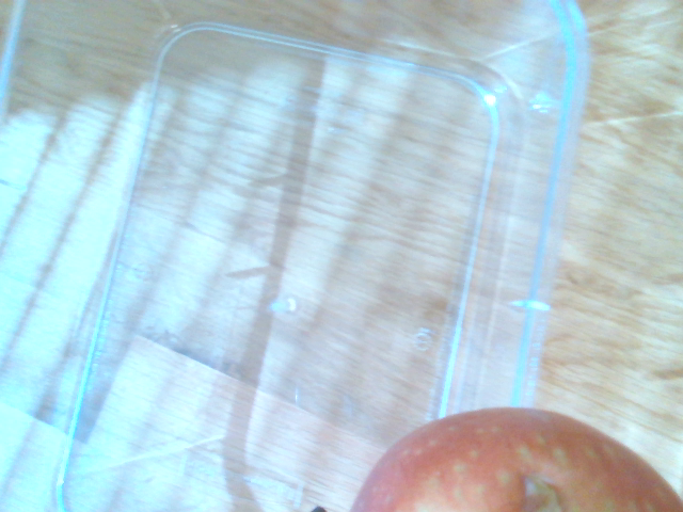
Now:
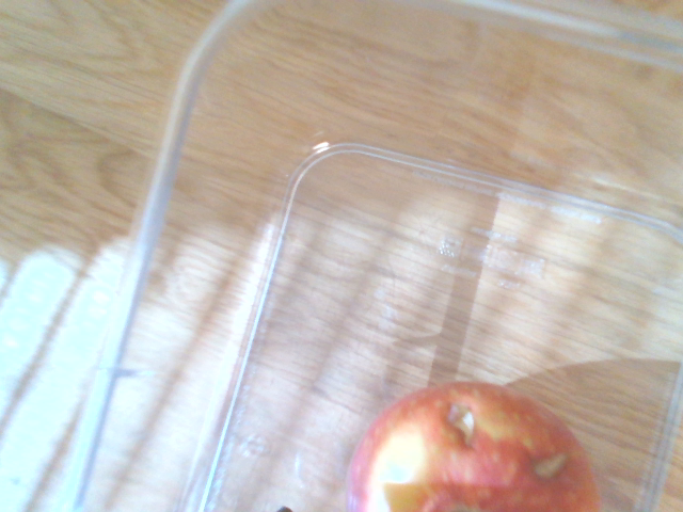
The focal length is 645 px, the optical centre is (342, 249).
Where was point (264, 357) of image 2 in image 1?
[142, 200]
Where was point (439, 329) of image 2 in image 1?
[284, 170]
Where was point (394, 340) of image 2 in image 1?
[248, 181]
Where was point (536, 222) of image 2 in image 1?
[356, 79]
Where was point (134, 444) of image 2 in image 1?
[42, 274]
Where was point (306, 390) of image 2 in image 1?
[179, 225]
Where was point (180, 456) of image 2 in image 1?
[80, 281]
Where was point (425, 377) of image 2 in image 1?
[275, 209]
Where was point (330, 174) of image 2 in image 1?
[189, 48]
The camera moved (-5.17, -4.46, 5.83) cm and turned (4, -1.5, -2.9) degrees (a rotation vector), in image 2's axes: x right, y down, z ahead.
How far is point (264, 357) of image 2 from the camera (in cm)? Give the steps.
Match in image 1: (142, 200)
Lens distortion: small
With the camera's turn undone = (142, 200) rotated by (-4, 1.5, 2.9) degrees = (163, 236)
Shift in y = 236 - 357 = -121 px
Pixels from centre = 236 - 249 = -13 px
Depth = (focal length · move down - pixels from centre · move ahead) / shift = (645 · (-4.46) - (-13) · 5.83) / (-121) = (-2876.7 - (-75.79)) / (-121) = -2800.91 / (-121) = 23.1 cm
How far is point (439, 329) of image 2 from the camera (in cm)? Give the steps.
Match in image 1: (284, 170)
Lens distortion: small
With the camera's turn undone = (284, 170) rotated by (-4, 1.5, 2.9) degrees = (304, 213)
Shift in x = 304 - 439 = -135 px
Pixels from centre = 304 - 342 = -38 px
Depth = (focal length · move right - pixels from centre · move ahead) / shift = (645 · (-5.17) - (-38) · 5.83) / (-135) = (-3334.65 - (-221.54)) / (-135) = -3113.11 / (-135) = 23.1 cm
